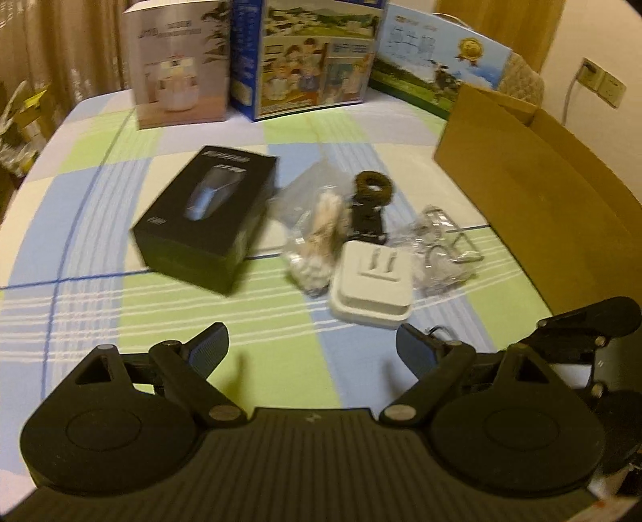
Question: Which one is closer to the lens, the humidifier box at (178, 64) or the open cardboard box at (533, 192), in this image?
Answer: open cardboard box

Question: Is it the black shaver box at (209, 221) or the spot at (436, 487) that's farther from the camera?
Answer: black shaver box at (209, 221)

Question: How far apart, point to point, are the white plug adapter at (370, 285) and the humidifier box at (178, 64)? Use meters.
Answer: 0.347

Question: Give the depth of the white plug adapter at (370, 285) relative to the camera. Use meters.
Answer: 0.211

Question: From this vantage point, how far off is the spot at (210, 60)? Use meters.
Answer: 0.305

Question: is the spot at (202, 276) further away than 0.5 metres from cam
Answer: nope

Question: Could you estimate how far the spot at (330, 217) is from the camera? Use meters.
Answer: 0.232

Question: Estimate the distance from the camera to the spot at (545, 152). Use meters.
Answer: 0.220

